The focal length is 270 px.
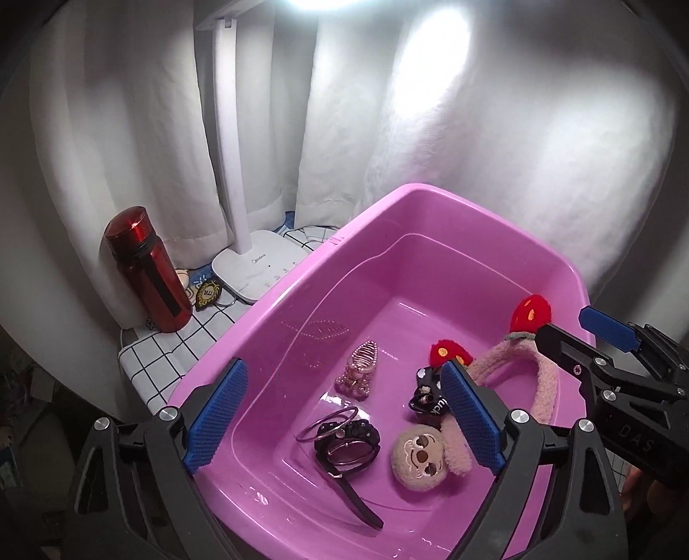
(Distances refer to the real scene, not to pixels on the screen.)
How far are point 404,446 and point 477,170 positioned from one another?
13.83 inches

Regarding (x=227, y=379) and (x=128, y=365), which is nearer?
(x=227, y=379)

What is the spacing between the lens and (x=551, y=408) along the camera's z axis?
0.157 metres

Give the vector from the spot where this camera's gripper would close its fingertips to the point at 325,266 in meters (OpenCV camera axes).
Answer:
(-0.014, -0.052, 0.068)

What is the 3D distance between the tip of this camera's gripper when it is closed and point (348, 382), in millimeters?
199

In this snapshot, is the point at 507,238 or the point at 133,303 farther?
the point at 133,303

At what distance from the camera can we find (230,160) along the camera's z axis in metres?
0.305

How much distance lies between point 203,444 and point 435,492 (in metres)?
0.287

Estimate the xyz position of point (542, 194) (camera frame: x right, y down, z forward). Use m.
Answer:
(0.249, -0.120, 0.250)

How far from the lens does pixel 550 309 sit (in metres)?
0.246

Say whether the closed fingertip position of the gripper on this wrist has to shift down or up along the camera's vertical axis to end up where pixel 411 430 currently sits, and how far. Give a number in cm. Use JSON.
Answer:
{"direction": "down", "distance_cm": 11.8}

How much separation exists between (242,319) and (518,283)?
311 mm

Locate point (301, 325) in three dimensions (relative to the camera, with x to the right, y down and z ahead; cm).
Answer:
(-3.3, 2.7, 20.3)

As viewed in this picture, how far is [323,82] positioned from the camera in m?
0.282

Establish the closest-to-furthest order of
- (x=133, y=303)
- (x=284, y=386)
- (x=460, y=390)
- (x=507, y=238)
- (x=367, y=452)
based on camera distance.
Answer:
1. (x=460, y=390)
2. (x=284, y=386)
3. (x=367, y=452)
4. (x=507, y=238)
5. (x=133, y=303)

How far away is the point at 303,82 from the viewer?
34.8 cm

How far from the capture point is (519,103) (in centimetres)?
21.2

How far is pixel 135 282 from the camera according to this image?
0.258 meters

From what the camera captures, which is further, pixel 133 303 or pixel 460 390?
pixel 133 303

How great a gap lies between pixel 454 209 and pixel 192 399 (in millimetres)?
310

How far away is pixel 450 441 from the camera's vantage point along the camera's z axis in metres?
0.228

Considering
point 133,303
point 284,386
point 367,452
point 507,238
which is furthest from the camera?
point 133,303

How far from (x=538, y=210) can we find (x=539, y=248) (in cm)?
5.9

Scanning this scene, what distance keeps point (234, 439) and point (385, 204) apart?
248 mm

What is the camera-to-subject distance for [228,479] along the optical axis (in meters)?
0.111

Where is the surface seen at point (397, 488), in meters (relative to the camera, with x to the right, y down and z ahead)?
(0.059, 0.224, 0.233)

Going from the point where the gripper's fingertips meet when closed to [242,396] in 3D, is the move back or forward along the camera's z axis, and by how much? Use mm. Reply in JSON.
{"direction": "back", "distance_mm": 25}
